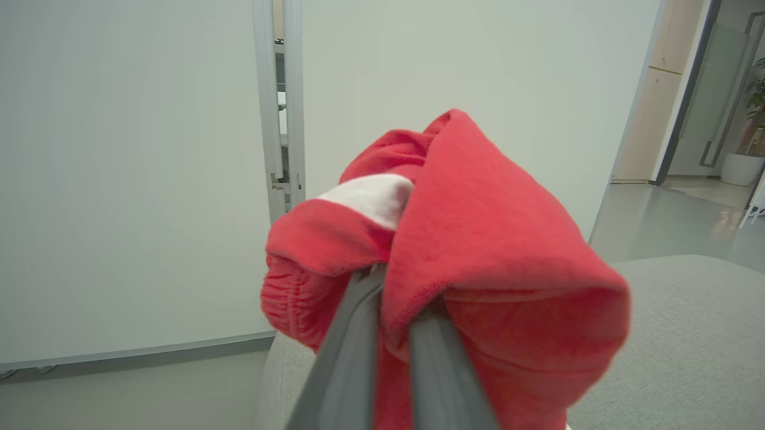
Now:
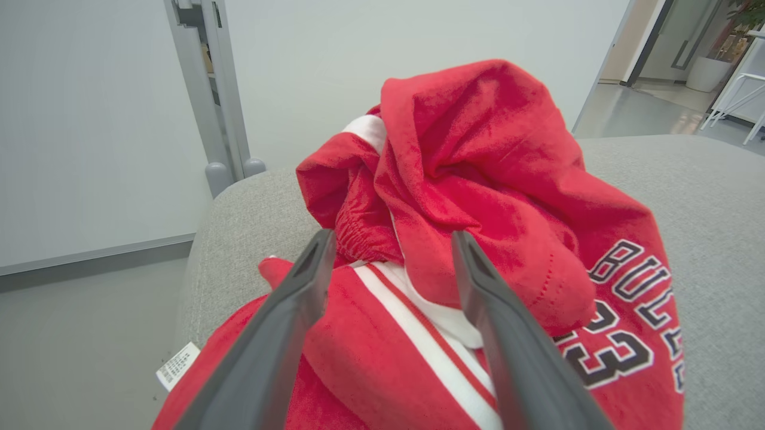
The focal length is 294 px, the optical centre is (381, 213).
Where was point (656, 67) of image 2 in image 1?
[683, 166]
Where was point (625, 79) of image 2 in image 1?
[653, 178]
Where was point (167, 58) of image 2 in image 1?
[260, 209]
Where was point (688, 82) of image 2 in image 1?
[722, 177]
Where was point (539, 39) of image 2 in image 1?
[542, 178]
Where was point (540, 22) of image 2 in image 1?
[540, 166]
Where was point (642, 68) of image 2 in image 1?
[669, 168]
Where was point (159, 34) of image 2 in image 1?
[258, 195]
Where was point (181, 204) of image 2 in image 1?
[249, 311]
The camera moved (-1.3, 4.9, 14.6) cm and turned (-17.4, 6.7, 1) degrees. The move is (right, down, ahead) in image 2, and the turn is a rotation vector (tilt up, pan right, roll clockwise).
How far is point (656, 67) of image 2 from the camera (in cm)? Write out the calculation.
In image 1: (683, 166)
Lens distortion: too large to triangulate
Depth ≈ 314.6 cm
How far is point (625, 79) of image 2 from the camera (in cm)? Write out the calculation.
In image 1: (653, 178)
Lens distortion: too large to triangulate
Depth ≈ 309.2 cm
